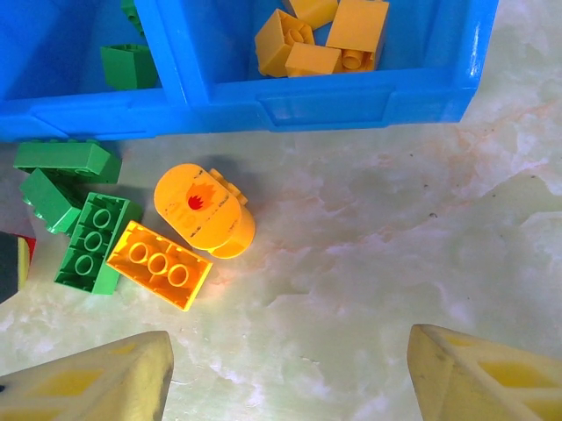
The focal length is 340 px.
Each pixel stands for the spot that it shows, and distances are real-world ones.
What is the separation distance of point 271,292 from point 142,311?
8.8 cm

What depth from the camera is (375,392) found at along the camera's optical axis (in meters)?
0.186

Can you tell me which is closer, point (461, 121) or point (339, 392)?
point (339, 392)

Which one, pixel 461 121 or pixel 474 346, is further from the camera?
pixel 461 121

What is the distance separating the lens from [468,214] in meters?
0.203

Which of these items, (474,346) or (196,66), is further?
(196,66)

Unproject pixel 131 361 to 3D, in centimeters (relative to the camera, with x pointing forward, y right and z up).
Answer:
(7.3, -3.3, -3.2)

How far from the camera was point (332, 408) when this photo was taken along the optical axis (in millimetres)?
187

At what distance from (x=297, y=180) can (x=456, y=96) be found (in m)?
0.105

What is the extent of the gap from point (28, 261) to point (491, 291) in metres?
0.288

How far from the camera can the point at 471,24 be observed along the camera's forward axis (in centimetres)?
14.7

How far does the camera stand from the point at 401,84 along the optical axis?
0.174 metres

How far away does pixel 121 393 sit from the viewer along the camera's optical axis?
0.068 metres

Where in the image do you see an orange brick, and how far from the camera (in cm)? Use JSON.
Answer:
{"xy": [160, 265], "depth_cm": 21.2}

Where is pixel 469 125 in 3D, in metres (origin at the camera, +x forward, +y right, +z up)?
(0.218, 0.119, 0.055)

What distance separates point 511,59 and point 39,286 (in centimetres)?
36.5

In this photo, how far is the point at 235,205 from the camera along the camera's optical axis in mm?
200

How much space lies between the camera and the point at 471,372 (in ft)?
0.212
